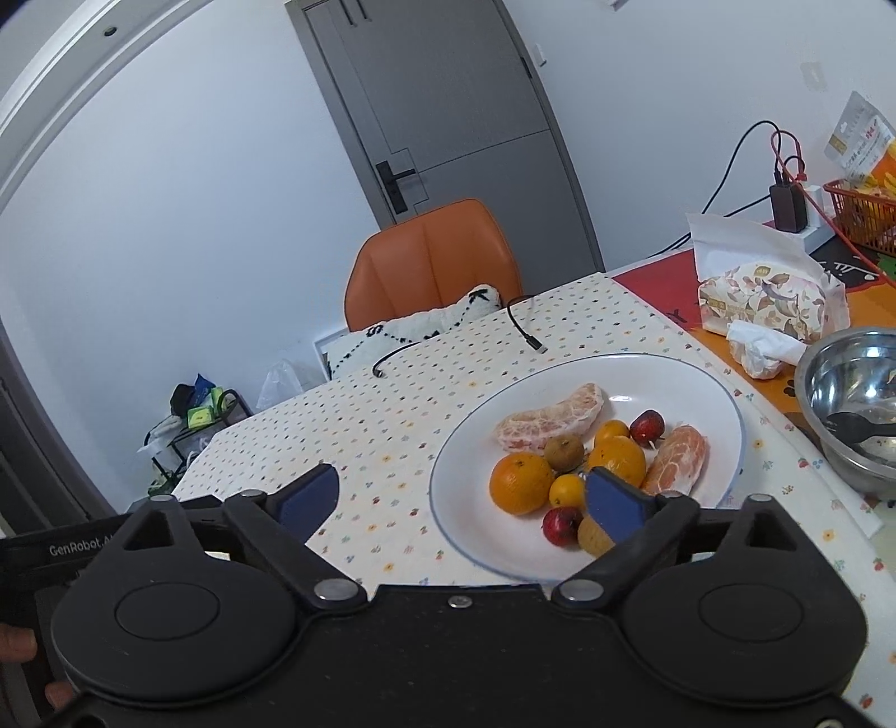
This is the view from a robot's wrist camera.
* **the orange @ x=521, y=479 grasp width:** 3.8 centimetres
